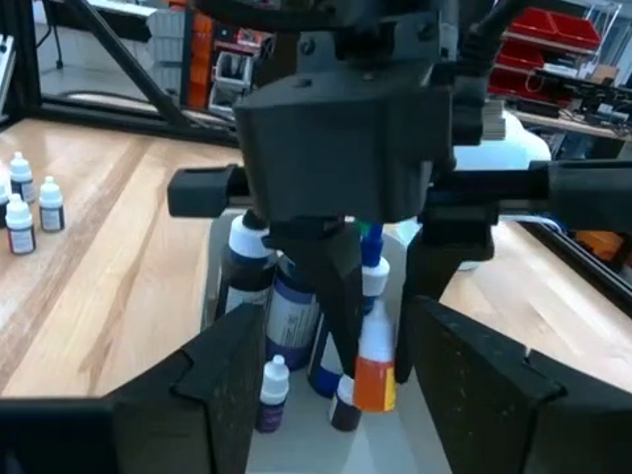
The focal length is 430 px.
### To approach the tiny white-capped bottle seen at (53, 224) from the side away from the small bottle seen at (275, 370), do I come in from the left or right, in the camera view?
left

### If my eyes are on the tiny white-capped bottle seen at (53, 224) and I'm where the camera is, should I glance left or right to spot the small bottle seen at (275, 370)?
right

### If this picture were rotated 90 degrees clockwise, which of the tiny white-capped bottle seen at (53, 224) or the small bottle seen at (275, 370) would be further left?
the small bottle

